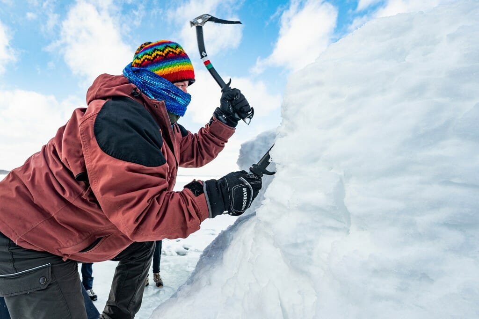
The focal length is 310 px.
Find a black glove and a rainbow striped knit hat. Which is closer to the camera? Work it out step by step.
Black glove: at (232, 193), depth ~ 103.5 cm
Rainbow striped knit hat: at (164, 61), depth ~ 124.9 cm
Comparison: 103.5 < 124.9
Closer: black glove
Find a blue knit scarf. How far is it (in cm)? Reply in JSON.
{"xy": [158, 89], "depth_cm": 116.3}
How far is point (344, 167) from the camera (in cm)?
84.6
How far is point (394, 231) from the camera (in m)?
0.753
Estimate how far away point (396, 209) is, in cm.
75.7
